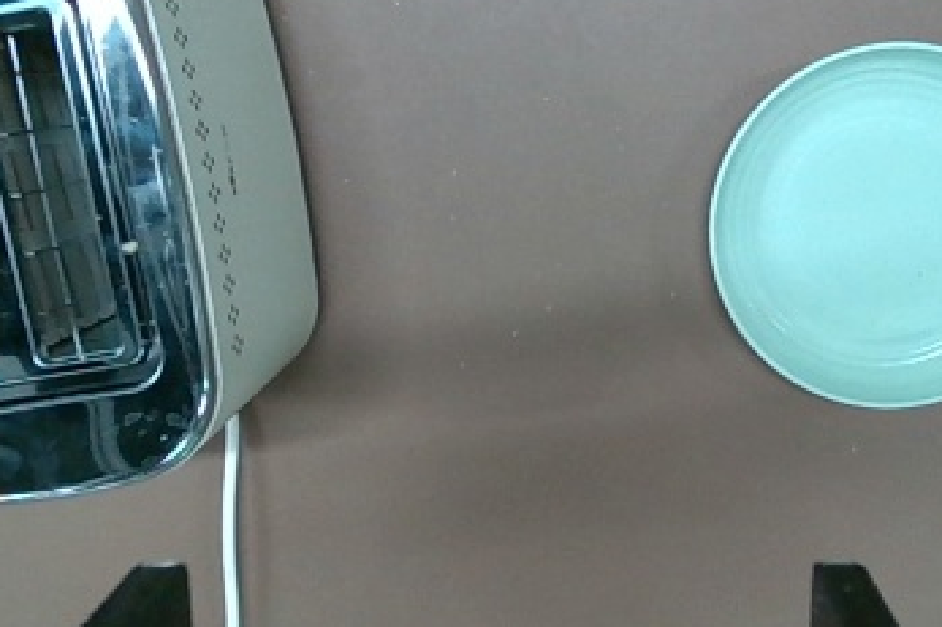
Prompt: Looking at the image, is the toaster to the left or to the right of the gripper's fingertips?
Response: left

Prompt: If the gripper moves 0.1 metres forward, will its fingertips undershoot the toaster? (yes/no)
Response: yes

